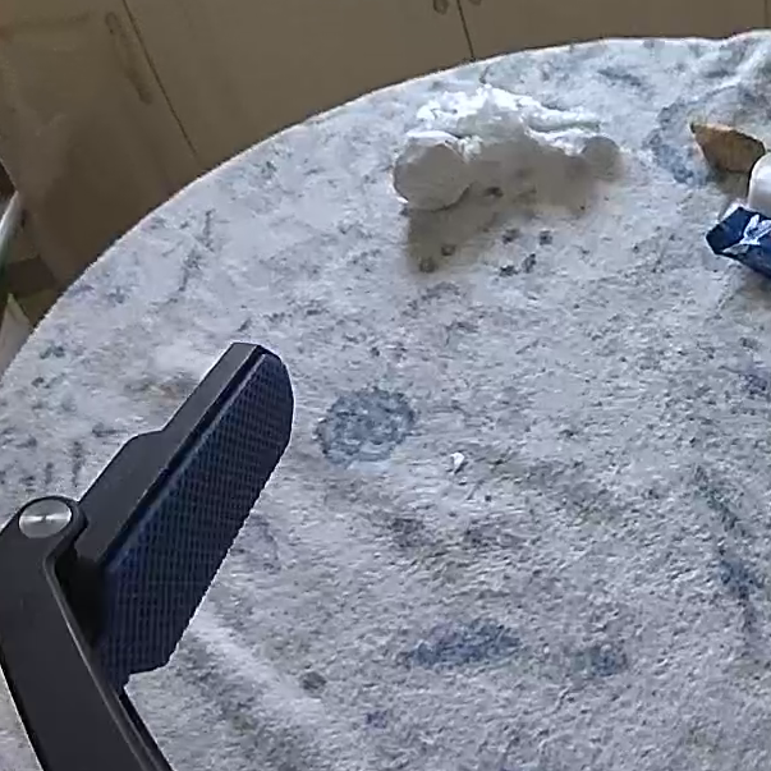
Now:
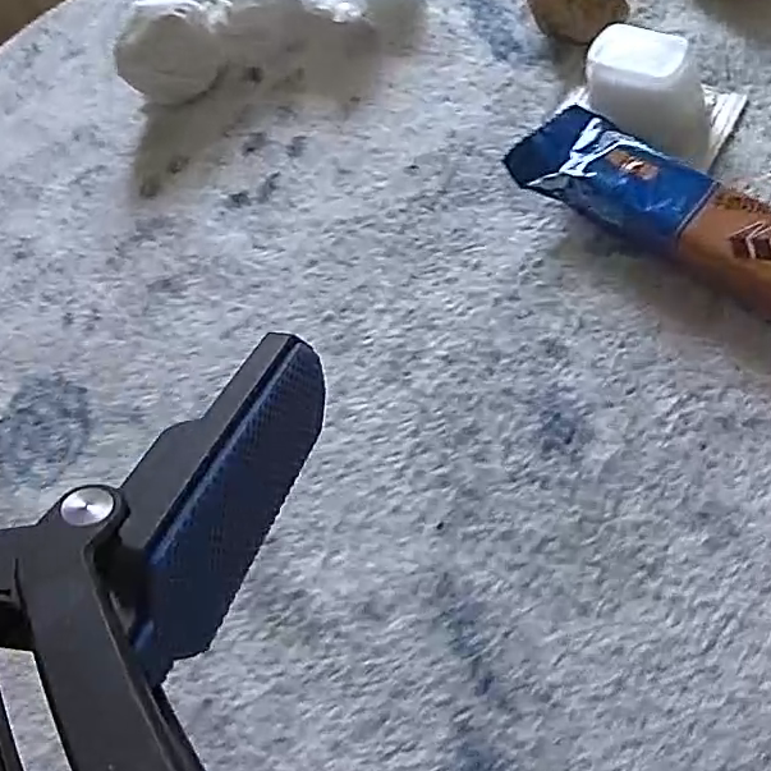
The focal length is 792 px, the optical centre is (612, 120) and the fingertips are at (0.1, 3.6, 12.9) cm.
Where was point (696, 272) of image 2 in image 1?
out of view
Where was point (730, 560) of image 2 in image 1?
out of view
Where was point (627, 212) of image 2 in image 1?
out of view
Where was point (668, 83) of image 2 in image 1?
out of view
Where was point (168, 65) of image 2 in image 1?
[437, 181]
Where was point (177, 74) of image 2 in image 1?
[442, 188]
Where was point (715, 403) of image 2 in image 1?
out of view
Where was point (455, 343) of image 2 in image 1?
[685, 344]
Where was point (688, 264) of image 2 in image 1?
out of view
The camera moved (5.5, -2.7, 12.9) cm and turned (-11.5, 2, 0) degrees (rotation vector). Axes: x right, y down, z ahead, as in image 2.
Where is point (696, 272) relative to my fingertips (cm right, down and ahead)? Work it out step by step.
Same point in image 1: out of view, so can't triangulate
Depth: about 17.4 cm
Right of the camera = (x - centre x) * depth / focal length = (696 - 612) * 17.4 / 792 = 1.8 cm
Down from the camera = (y - centre y) * depth / focal length = (272 - 120) * 17.4 / 792 = 3.3 cm
Offset = (right, down, depth) - fingertips = (1.8, 3.3, 17.4) - (0.1, 3.6, 12.9) = (1.7, -0.3, 4.5) cm
Would closing now pinch that exact spot? no
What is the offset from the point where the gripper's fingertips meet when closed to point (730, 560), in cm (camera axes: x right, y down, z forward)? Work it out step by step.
Same point in image 1: out of view, so can't triangulate
Depth: about 13.5 cm
Right of the camera: about 2.3 cm
Down from the camera: about 8.5 cm
Offset = (right, down, depth) - fingertips = (2.3, 8.5, 13.5) - (0.1, 3.6, 12.9) = (2.2, 4.9, 0.6) cm
Would closing now pinch that exact spot? no
